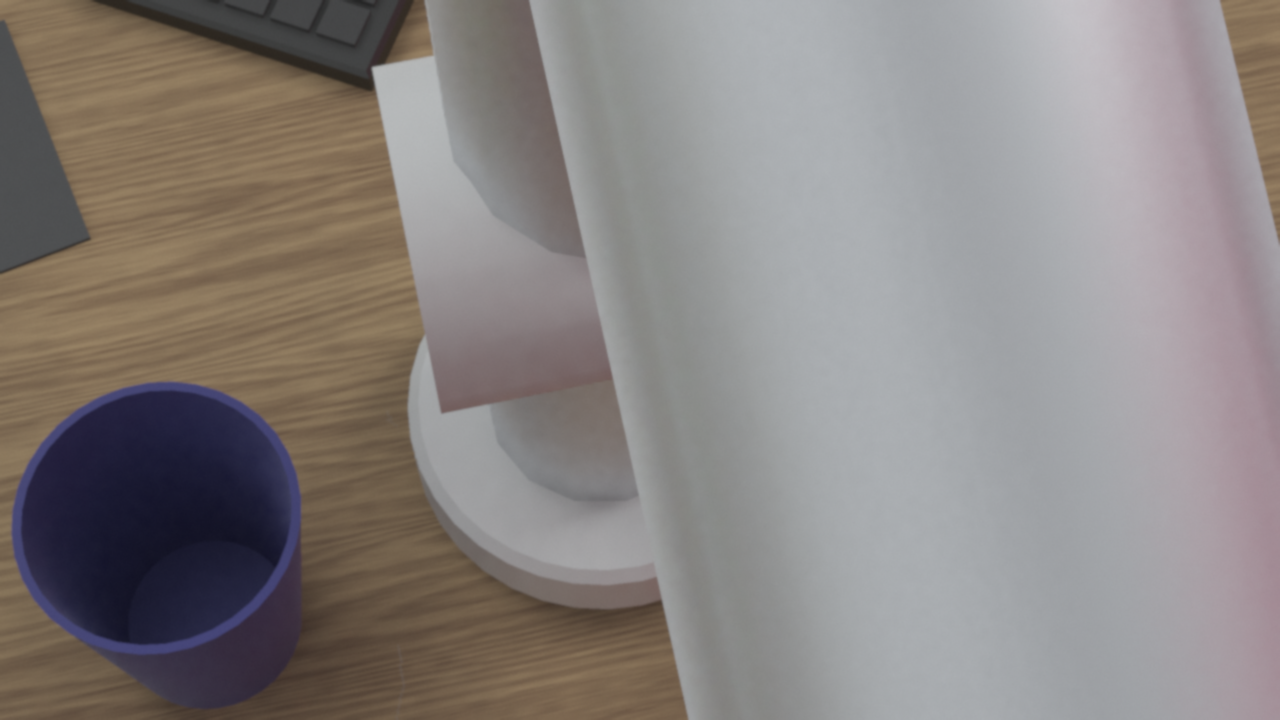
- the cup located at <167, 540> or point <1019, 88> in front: point <1019, 88>
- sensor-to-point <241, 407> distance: 82.1 cm
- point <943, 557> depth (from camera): 26.8 cm
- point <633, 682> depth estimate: 90.0 cm
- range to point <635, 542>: 88.3 cm
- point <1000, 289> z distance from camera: 26.9 cm
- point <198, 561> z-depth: 91.3 cm
